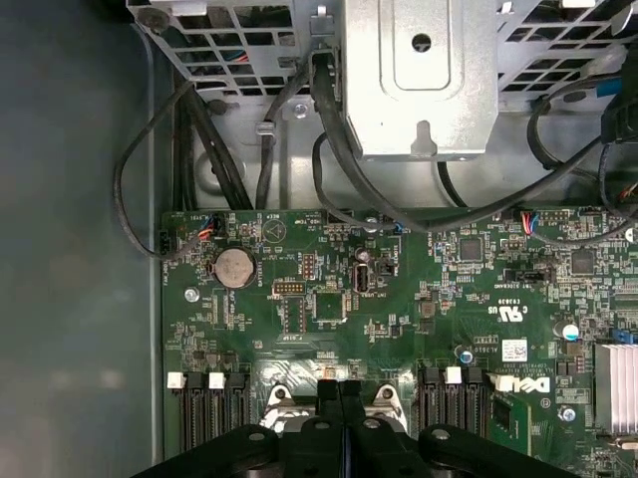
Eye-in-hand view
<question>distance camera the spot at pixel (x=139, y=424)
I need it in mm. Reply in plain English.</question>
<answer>The distance from the camera to the spot at pixel (x=139, y=424) is 187mm.</answer>
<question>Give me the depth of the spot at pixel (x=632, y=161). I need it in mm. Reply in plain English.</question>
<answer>In this image, the depth of the spot at pixel (x=632, y=161) is roughly 215mm.</answer>
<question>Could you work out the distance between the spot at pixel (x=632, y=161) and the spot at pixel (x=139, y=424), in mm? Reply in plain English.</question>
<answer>The spot at pixel (x=139, y=424) lies at a distance from the spot at pixel (x=632, y=161) of about 292mm.</answer>
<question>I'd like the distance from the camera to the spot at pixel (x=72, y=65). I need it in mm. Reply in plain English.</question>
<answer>The spot at pixel (x=72, y=65) appears at a camera distance of 140mm.</answer>
